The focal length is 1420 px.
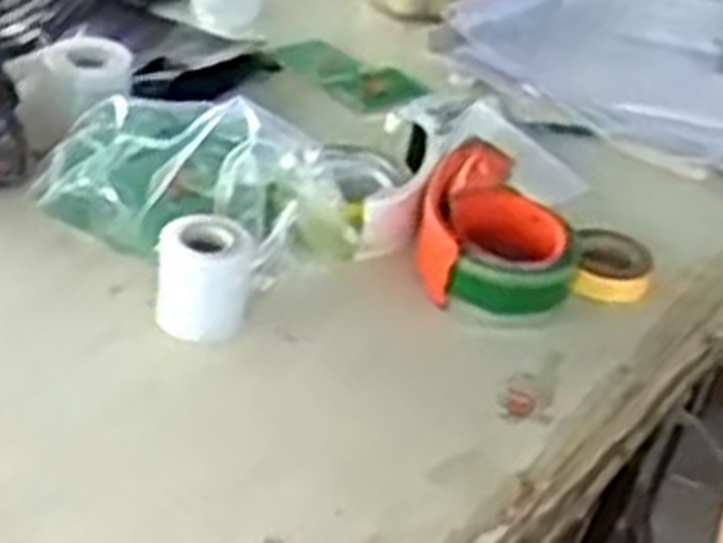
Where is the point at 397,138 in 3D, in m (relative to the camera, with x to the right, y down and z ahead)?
(0.026, -0.101, 1.085)

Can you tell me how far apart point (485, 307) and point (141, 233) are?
0.239 metres

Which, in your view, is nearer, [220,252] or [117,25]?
[220,252]

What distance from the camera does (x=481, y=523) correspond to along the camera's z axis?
2.693ft

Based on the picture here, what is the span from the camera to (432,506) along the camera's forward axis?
83.3cm

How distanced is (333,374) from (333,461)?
0.249 ft

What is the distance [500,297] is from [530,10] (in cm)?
35.9

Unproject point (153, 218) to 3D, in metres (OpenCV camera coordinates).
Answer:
(-0.144, -0.036, 0.975)

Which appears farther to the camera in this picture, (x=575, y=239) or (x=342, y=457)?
(x=575, y=239)

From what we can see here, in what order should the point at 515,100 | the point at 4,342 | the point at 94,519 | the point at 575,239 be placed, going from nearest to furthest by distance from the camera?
1. the point at 94,519
2. the point at 4,342
3. the point at 575,239
4. the point at 515,100

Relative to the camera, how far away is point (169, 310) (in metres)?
0.928

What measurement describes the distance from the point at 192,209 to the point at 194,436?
7.92 inches

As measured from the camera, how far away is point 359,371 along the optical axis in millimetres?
915

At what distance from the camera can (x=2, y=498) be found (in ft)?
2.607

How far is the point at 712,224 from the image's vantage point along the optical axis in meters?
1.063

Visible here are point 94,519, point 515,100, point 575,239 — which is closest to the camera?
point 94,519

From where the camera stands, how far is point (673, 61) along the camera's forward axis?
1.199 meters

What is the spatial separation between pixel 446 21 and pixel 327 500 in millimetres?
554

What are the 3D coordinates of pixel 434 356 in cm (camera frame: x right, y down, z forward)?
(4.7, 5.5, 93.8)

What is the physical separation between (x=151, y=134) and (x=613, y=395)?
361 mm

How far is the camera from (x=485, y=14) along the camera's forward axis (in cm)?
123.6

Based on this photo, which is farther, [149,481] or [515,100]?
[515,100]

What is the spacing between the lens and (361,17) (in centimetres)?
130.8
